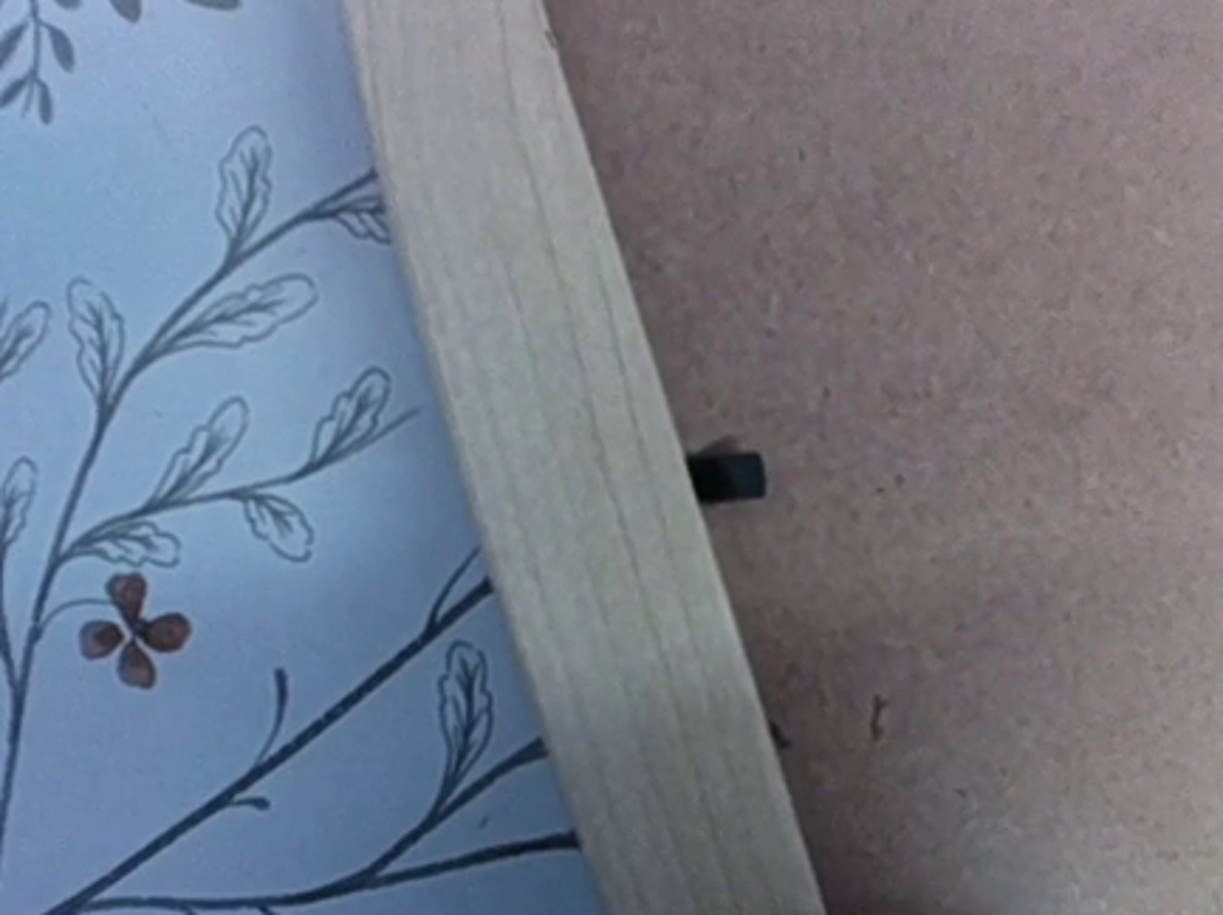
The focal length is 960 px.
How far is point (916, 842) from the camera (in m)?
0.10
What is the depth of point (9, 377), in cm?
8.5
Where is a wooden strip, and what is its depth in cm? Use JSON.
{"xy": [532, 331], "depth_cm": 7.8}
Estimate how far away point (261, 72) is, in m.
0.09
